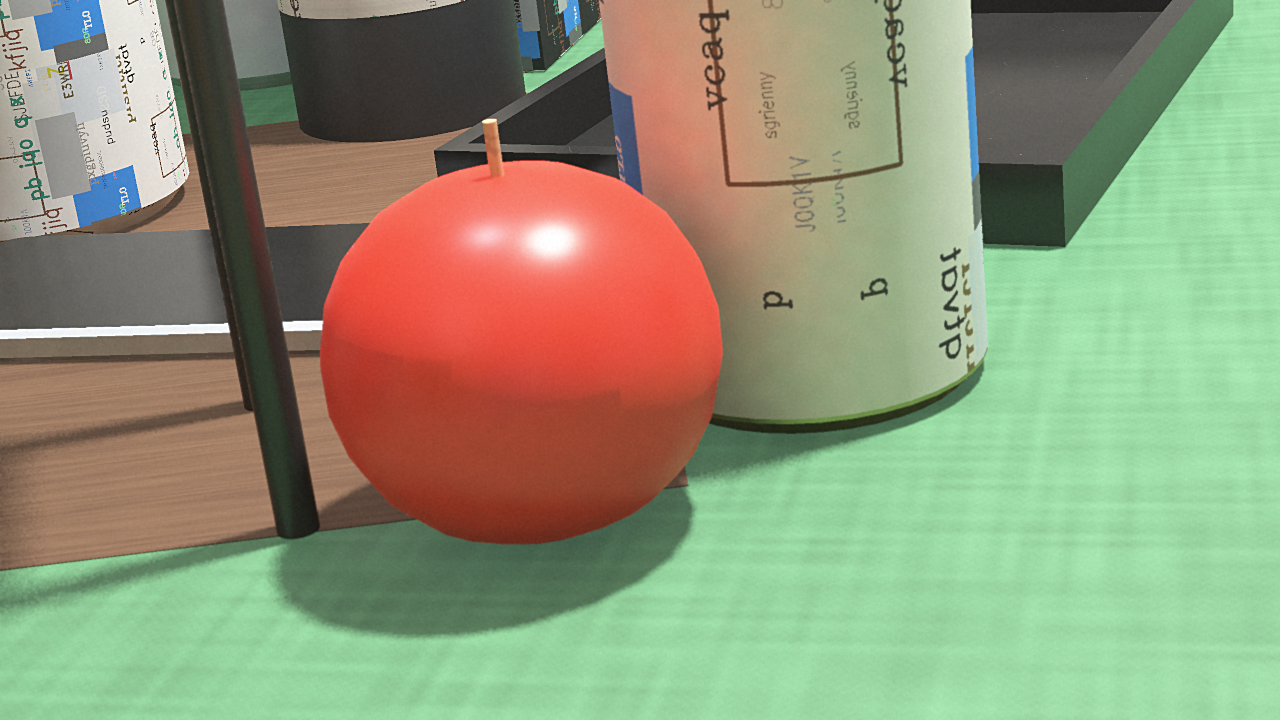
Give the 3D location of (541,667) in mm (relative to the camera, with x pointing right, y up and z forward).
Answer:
(-16, -51, 348)

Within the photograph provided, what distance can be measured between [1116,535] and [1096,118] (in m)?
0.190

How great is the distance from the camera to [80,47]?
581 millimetres

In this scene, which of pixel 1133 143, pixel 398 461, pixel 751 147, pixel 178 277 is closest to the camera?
pixel 398 461

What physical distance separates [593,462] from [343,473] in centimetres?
8.8

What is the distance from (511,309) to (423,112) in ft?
1.058

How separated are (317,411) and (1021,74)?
28.1 cm

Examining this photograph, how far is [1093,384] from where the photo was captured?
0.431 metres

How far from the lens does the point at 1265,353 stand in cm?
43.6

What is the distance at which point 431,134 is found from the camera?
2.186 feet

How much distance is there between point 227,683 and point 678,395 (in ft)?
0.299

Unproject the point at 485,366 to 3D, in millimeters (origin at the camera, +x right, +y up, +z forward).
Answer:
(-26, -1, 352)

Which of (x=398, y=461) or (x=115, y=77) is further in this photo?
(x=115, y=77)

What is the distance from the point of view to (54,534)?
418 mm

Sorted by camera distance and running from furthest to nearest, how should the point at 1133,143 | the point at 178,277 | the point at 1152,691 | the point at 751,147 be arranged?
the point at 1133,143 → the point at 178,277 → the point at 751,147 → the point at 1152,691

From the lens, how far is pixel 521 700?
33.9 cm

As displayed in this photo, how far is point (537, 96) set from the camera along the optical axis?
0.615 meters

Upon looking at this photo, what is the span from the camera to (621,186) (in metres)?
0.380

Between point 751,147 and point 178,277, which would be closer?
point 751,147

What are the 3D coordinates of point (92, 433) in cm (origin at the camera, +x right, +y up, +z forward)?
(-12.1, -1.6, 46.5)

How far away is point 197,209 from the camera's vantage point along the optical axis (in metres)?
0.619

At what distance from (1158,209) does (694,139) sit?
0.172m
